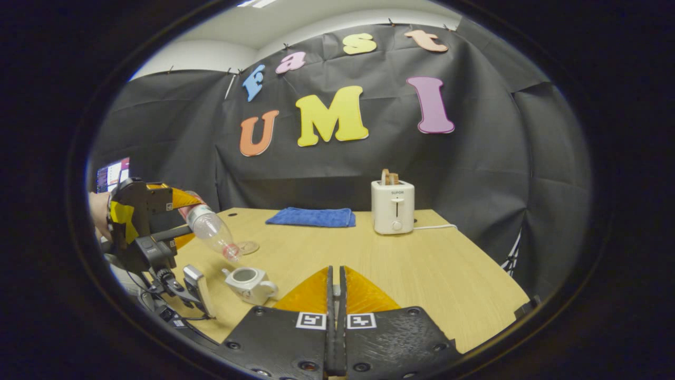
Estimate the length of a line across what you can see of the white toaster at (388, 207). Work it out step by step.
Physical size ~ 12.9 cm
Opposite edges: (371, 207), (414, 207)
Size in the image = 414 - 371 = 43 px
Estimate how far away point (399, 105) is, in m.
0.573
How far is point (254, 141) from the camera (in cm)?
90.7
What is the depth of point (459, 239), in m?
0.377
